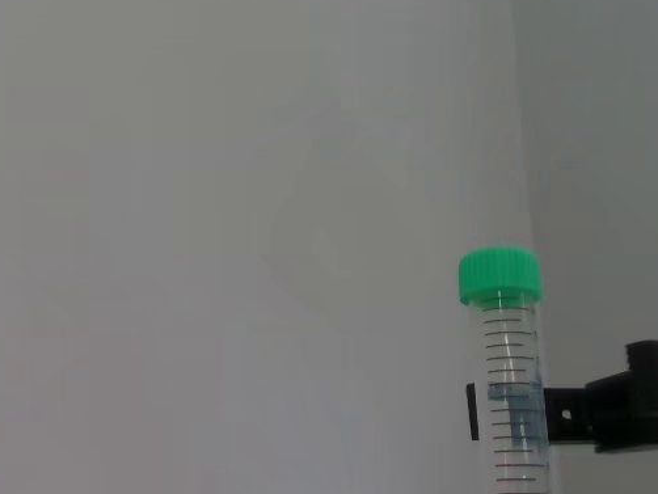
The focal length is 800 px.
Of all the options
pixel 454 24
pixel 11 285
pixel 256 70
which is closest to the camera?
pixel 11 285

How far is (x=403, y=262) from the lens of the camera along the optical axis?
0.750 m

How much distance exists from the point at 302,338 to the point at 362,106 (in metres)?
0.230

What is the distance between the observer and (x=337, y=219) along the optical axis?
0.685 meters

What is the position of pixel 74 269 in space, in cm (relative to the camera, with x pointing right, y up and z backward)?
(-15.6, -1.4, -49.1)

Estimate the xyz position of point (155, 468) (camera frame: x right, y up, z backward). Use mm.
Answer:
(-111, -142, -517)

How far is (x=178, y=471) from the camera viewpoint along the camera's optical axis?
0.531 m

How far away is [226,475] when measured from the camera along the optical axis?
56.1cm

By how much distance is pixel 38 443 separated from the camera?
0.461 metres

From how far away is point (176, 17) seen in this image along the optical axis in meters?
0.575

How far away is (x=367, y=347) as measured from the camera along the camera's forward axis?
695mm

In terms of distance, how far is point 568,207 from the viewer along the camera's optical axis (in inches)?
35.64

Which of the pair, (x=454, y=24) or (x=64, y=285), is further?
(x=454, y=24)

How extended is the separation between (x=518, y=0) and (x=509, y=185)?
0.231m

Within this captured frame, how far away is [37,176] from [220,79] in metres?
0.174

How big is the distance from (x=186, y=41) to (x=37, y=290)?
21.7cm

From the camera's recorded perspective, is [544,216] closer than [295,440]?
No
